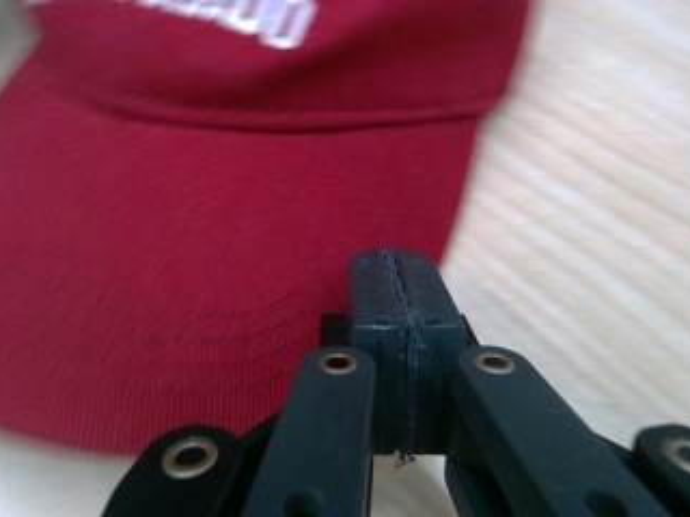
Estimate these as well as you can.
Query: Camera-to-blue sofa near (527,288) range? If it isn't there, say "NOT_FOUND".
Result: NOT_FOUND
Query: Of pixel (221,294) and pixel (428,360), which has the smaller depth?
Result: pixel (428,360)
